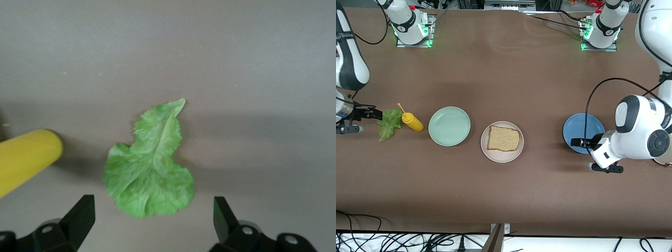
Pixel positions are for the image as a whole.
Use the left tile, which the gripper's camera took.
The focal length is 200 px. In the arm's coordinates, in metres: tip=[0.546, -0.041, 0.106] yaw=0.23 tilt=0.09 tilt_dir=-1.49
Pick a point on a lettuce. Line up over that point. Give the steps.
Lettuce: pixel (149, 168)
Where the gripper would land: (160, 161)
Gap right in the image: about -0.016 m
Gap up in the image: about -0.014 m
Image right, in the arm's axes = (cos(yaw), sin(yaw)) = (cos(0.23), sin(0.23)) = (0.974, 0.228)
Image up, in the arm's axes = (-sin(yaw), cos(yaw)) = (-0.228, 0.974)
Move = gap right * image right + gap up * image up = -0.016 * (0.974, 0.228) + (-0.014) * (-0.228, 0.974) = (-0.012, -0.017) m
New position = tip + move = (0.546, -0.041) + (-0.012, -0.017) = (0.534, -0.058) m
Length of the move = sqrt((-0.012)^2 + (-0.017)^2) = 0.021 m
Lined up before the move (within 0.02 m)? 0.021 >= 0.02, so no
